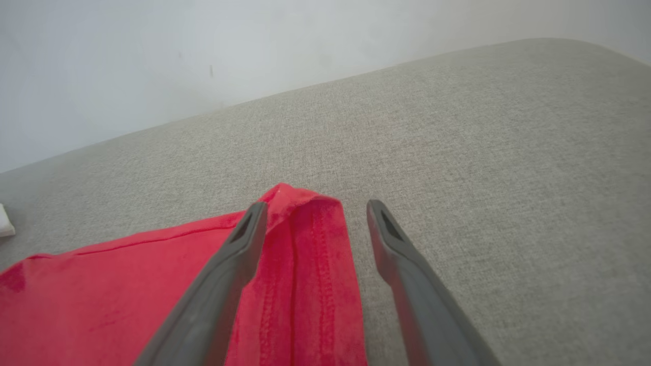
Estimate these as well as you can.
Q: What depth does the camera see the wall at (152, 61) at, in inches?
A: 15.1 inches
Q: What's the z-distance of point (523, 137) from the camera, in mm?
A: 152 millimeters
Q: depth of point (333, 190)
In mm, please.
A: 153 millimeters
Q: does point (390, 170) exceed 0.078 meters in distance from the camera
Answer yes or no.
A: Yes
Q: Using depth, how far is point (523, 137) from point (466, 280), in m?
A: 0.108 meters
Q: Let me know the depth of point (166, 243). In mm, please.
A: 152 millimeters
